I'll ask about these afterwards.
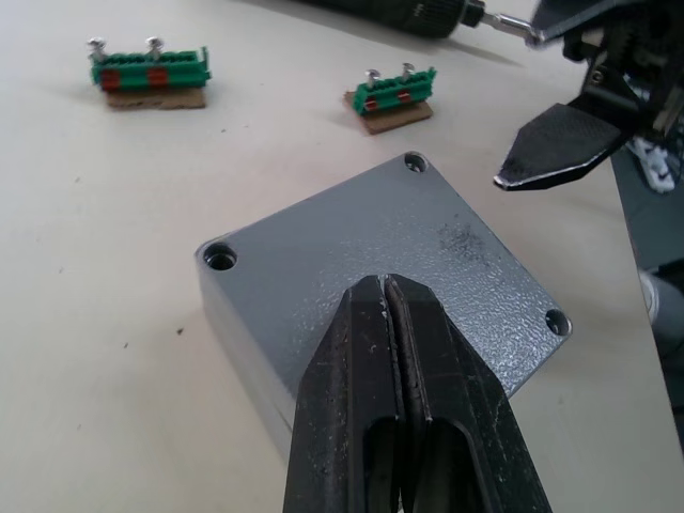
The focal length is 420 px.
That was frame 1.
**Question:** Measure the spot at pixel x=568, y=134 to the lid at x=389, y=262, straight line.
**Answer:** The distance of the spot at pixel x=568, y=134 from the lid at x=389, y=262 is about 3.4 inches.

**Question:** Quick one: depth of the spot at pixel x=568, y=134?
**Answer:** The photo places the spot at pixel x=568, y=134 at a depth of 5.7 inches.

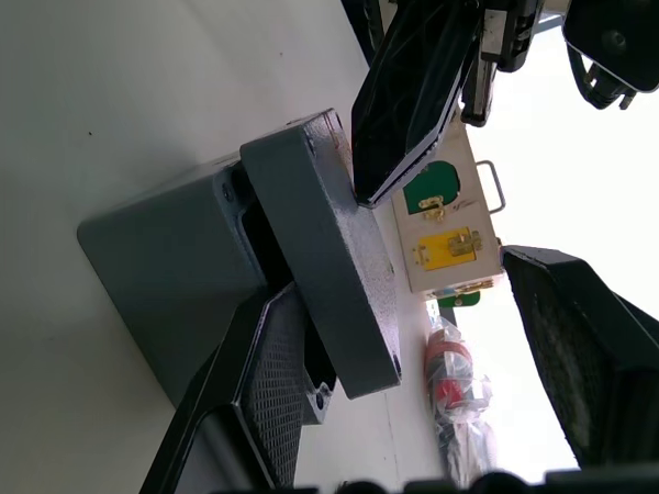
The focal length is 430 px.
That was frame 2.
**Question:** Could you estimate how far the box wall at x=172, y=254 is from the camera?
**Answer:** Seen from the camera, the box wall at x=172, y=254 lies at a depth of 4.0 inches.

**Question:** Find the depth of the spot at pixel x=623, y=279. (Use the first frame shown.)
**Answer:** From where the picture was taken, the spot at pixel x=623, y=279 is about 8.2 inches away.

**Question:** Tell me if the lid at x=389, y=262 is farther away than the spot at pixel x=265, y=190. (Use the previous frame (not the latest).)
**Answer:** nope

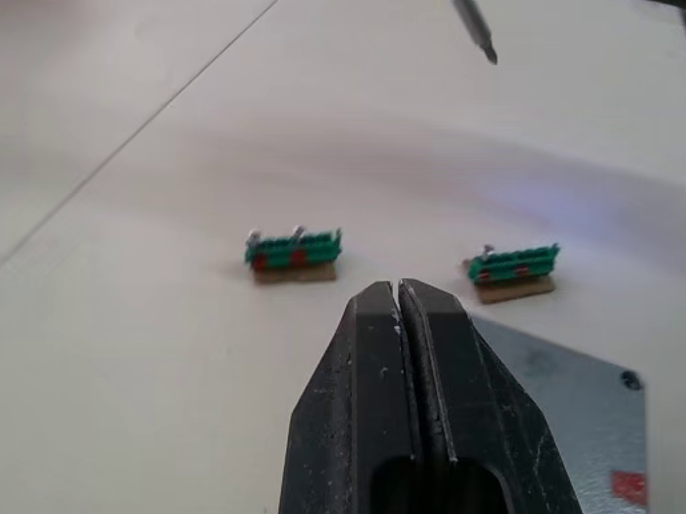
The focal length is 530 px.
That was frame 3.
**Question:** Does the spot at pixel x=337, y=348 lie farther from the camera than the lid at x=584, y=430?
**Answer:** nope

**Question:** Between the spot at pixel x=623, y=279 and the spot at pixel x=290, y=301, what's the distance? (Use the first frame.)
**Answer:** A string stretched from the spot at pixel x=623, y=279 to the spot at pixel x=290, y=301 would measure 7.4 inches.

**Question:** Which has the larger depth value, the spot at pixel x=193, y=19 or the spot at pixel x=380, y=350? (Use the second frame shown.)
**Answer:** Comparing how far the spot at pixel x=193, y=19 and the spot at pixel x=380, y=350 are from the camera, the farther is the spot at pixel x=193, y=19.

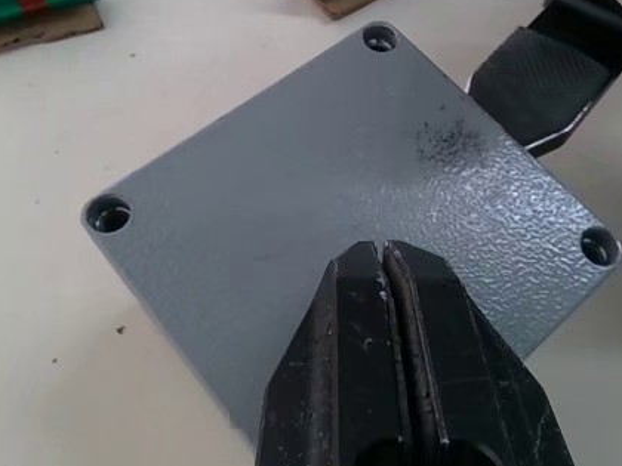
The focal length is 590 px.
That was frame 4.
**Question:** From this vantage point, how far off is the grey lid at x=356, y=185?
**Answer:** The grey lid at x=356, y=185 has a depth from the camera of 4.4 inches.

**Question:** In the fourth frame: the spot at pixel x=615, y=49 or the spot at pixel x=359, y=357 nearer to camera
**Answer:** Between the spot at pixel x=615, y=49 and the spot at pixel x=359, y=357, the one more in the foreground is the spot at pixel x=359, y=357.

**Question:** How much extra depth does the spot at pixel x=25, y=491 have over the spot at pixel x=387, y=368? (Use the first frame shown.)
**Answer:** From the viewpoint, the spot at pixel x=25, y=491 is farther than the spot at pixel x=387, y=368 by approximately 1.7 inches.

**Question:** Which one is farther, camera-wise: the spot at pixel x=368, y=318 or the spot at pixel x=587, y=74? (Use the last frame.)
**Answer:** Between the spot at pixel x=368, y=318 and the spot at pixel x=587, y=74, the one lying at greater depth is the spot at pixel x=587, y=74.

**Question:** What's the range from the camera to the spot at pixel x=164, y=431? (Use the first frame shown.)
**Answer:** Along the camera's viewing axis, the spot at pixel x=164, y=431 is 4.9 inches out.

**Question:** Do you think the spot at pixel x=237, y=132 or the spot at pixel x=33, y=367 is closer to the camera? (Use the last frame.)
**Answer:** Between the spot at pixel x=33, y=367 and the spot at pixel x=237, y=132, the nearer to the camera turns out to be the spot at pixel x=237, y=132.

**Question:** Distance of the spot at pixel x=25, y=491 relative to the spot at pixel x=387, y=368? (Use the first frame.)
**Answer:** The distance from the spot at pixel x=387, y=368 to the spot at pixel x=25, y=491 is 4.3 inches.

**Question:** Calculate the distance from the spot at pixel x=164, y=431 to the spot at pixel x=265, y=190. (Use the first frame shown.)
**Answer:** Measured in 3D, the distance from the spot at pixel x=164, y=431 to the spot at pixel x=265, y=190 is 3.8 inches.

